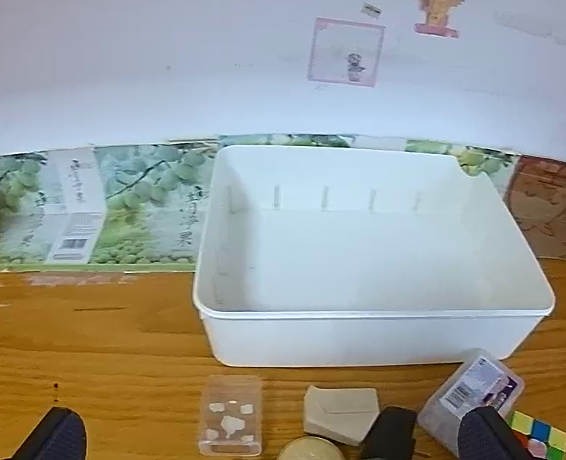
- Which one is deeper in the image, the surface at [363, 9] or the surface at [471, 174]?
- It would be the surface at [471, 174].
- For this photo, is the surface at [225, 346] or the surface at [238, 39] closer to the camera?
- Looks like the surface at [225, 346].
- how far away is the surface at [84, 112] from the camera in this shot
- Roughly 44.9 cm from the viewpoint.
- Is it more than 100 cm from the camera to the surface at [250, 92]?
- no
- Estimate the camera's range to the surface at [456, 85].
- Roughly 44.7 cm from the viewpoint.
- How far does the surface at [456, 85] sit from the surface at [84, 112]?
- Roughly 40.4 cm.
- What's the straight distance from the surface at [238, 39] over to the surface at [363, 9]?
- Estimated: 12.6 cm.
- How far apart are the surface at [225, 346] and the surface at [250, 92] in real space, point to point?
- Around 25.9 cm.
